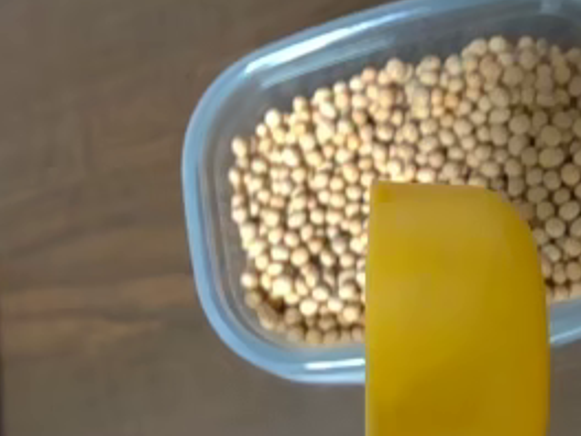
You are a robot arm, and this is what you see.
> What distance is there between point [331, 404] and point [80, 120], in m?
It comes to 0.188m.
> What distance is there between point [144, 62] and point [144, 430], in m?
It comes to 0.175m.
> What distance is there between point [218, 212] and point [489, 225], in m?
It comes to 0.145m.
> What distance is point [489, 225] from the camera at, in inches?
4.8in from the camera.
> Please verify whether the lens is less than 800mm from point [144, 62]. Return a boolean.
True
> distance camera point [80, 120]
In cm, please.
Approximately 36.7cm.
